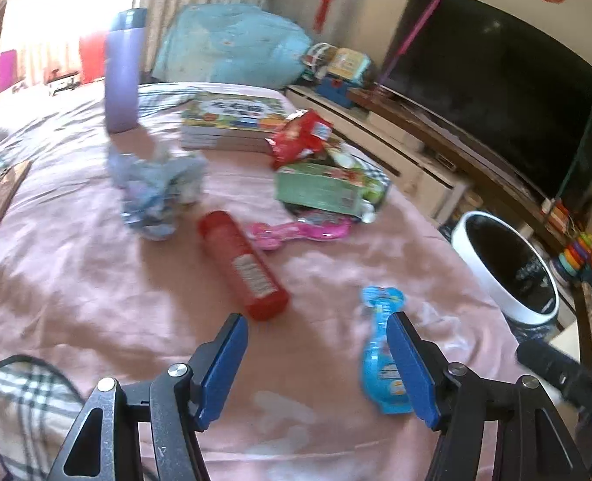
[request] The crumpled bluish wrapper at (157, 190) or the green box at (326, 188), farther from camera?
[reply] The green box.
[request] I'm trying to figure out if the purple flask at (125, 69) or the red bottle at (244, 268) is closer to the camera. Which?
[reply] The red bottle.
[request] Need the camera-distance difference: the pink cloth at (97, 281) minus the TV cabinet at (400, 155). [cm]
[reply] Approximately -93.9 cm.
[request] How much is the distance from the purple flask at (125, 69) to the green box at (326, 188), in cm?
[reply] Approximately 35.2 cm.
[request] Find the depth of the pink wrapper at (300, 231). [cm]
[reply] Approximately 26.5 cm.
